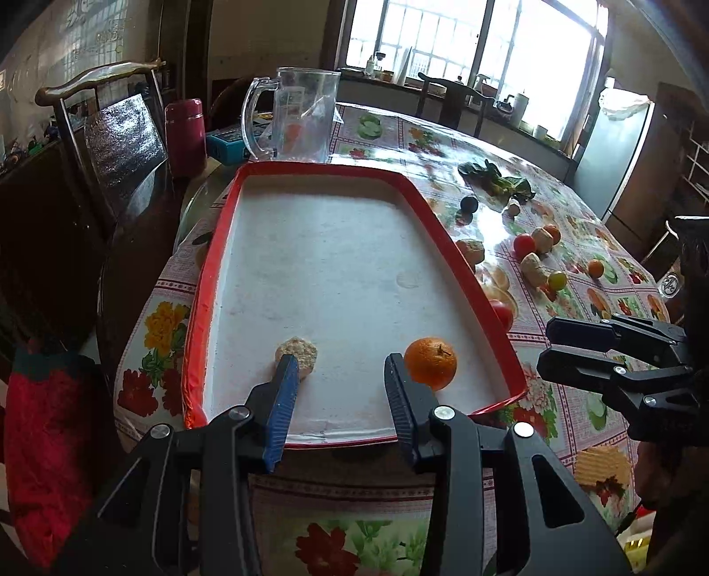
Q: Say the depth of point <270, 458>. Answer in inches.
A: 2.6 inches
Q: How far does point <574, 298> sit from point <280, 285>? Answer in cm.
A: 37.0 centimetres
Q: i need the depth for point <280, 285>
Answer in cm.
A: 21.0 centimetres
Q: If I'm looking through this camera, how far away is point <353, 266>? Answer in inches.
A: 9.3 inches
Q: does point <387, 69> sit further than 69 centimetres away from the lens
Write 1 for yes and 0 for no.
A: 1
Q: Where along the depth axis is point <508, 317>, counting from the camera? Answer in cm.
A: 19.1 centimetres
